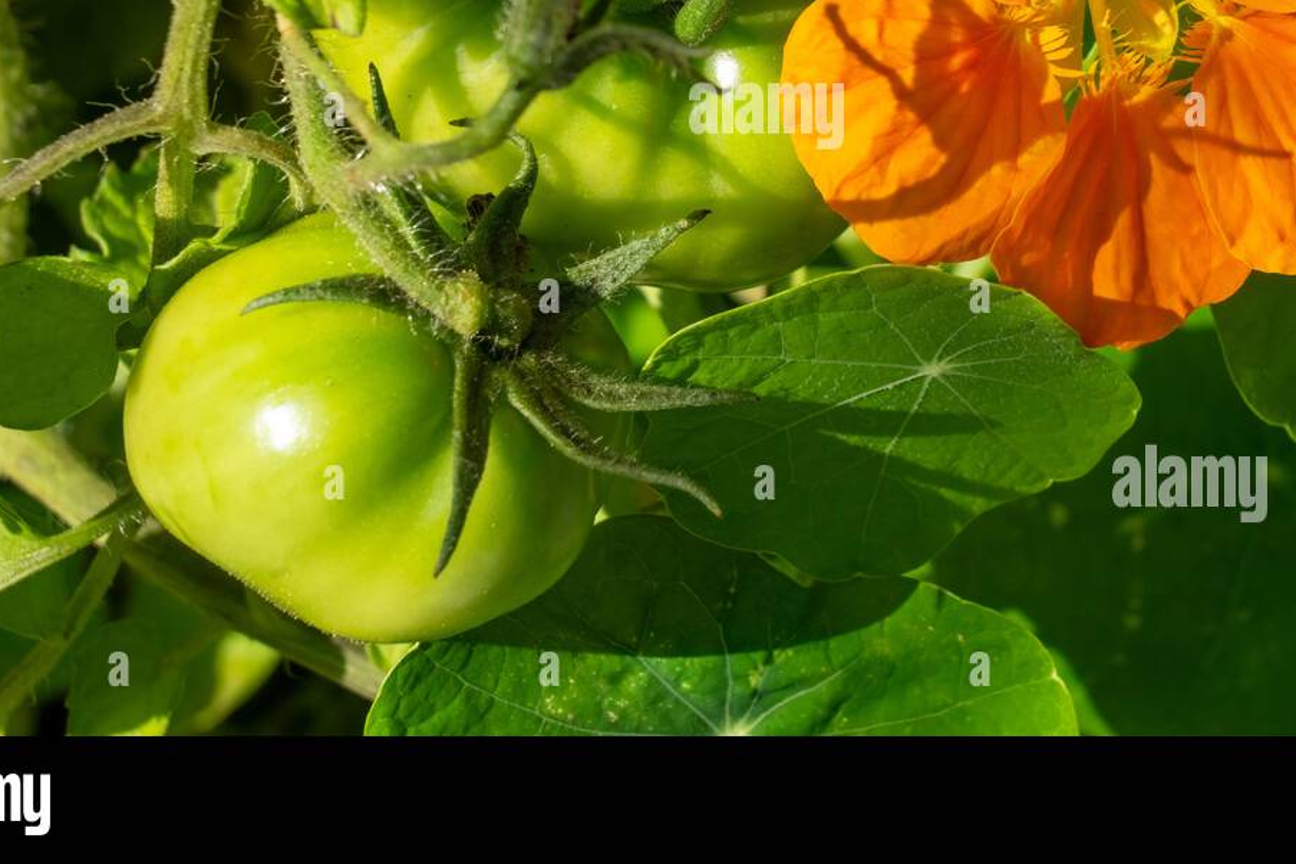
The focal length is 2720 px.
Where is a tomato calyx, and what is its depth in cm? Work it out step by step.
Pixel: (488, 309)
Edge pixels: (292, 95), (716, 514)
Apparent span = √((716 - 292)² + (514 - 95)²) = 596 px
Actual span ≈ 4.3 cm
Depth = focal length × actual span / apparent span = 2720 × 4.3 / 596 = 19.6 cm
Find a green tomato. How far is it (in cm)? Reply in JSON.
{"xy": [616, 101], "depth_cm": 20.8}
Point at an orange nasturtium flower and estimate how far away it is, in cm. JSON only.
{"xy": [1137, 46], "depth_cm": 23.3}
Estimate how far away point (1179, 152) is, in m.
0.225
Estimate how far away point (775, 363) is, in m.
0.225
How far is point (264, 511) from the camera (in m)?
0.201
